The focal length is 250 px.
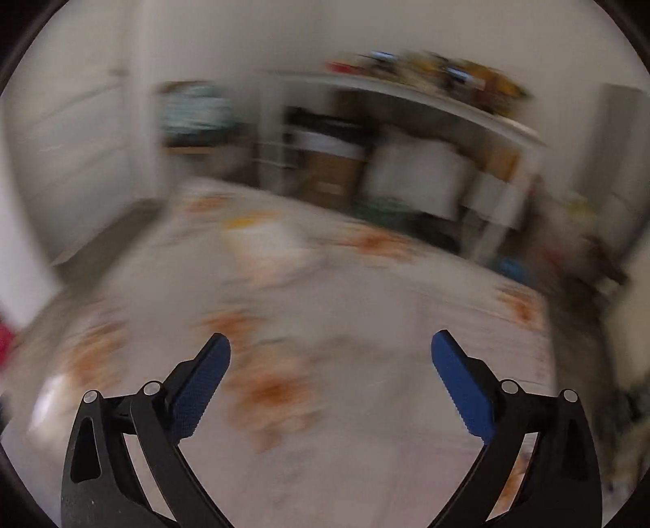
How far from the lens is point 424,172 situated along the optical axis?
1335 mm

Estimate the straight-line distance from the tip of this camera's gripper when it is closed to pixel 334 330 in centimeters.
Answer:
14.3

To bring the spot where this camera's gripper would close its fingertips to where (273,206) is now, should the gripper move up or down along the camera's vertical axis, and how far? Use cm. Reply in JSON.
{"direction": "up", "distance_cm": 14.2}

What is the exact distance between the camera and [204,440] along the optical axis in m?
0.158

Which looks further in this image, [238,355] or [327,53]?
[327,53]

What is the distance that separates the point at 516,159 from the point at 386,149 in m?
0.945

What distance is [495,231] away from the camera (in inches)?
38.14

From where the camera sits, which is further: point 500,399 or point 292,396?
point 292,396

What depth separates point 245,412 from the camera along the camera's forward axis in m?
0.187

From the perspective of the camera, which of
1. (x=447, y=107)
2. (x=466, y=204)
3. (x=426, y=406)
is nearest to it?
(x=426, y=406)

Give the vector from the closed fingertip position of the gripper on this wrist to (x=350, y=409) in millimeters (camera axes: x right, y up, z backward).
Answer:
(18, -96, -76)

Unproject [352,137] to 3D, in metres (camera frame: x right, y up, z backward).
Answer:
(0.113, 0.646, -1.130)

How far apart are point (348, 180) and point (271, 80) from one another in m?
0.926

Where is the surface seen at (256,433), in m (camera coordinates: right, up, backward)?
(-0.064, -0.145, -0.175)

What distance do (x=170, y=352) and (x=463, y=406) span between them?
0.259 metres

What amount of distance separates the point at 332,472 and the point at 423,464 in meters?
0.086

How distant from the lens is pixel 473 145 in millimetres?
1492

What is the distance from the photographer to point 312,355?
0.793ft

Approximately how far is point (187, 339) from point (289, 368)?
0.373 ft

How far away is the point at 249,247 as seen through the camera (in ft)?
1.128

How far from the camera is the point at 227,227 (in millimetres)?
371

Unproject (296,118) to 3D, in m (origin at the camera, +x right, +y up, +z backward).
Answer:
(-0.175, 0.770, -1.136)

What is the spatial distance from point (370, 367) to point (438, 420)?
3.67 inches

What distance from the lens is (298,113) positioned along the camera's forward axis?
112.1 cm

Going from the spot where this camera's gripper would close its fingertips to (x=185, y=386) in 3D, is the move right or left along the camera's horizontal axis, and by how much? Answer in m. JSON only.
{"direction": "left", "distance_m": 0.050}

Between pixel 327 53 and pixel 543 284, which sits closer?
pixel 543 284

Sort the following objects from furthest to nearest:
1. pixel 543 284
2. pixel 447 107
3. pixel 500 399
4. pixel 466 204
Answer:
1. pixel 466 204
2. pixel 543 284
3. pixel 447 107
4. pixel 500 399
